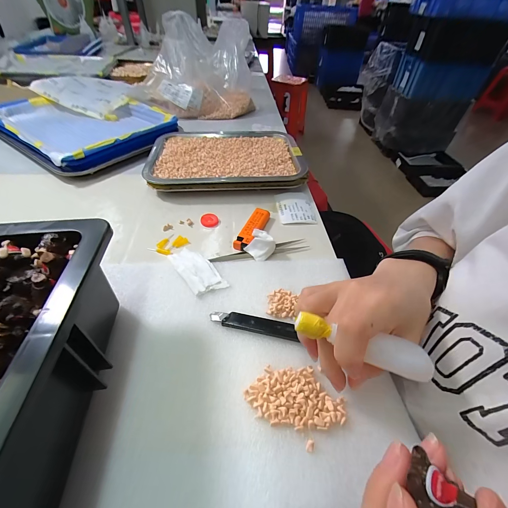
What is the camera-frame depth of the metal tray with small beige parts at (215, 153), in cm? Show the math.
Edges: (142, 168), (306, 164)
True span across the view ≈ 29.6 cm
Span in the image = √((306 - 142)² + (168 - 164)²) = 164 px
Focal length ≈ 260 px
Depth = focal length × true span / span in the image = 260 × 29.6 / 164 = 46.9 cm
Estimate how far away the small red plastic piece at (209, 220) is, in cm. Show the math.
Edges: (200, 220), (219, 220)
True span across the view ≈ 2.7 cm
Span in the image = 219 - 200 = 19 px
Depth = focal length × true span / span in the image = 260 × 2.7 / 19 = 36.9 cm
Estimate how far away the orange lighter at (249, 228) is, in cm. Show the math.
Edges: (265, 209), (237, 250)
True span across the view ≈ 6.8 cm
Span in the image = √((265 - 237)² + (250 - 209)²) = 50 px
Depth = focal length × true span / span in the image = 260 × 6.8 / 50 = 35.4 cm
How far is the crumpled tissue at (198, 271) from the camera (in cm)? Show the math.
Edges: (184, 247), (218, 289)
True span across the view ≈ 6.3 cm
Span in the image = √((218 - 184)² + (289 - 247)²) = 54 px
Depth = focal length × true span / span in the image = 260 × 6.3 / 54 = 30.3 cm
